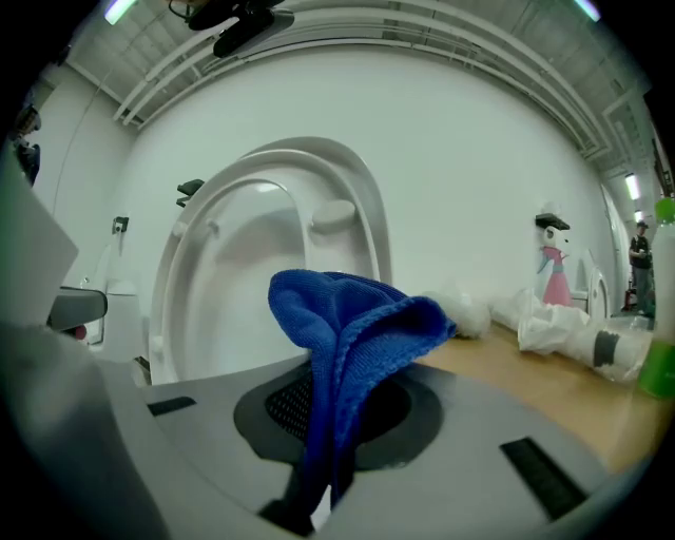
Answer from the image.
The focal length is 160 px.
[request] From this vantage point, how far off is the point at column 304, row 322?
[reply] 8.7 centimeters
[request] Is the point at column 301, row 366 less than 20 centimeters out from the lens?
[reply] yes
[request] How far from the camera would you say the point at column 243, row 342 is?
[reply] 20.6 centimeters
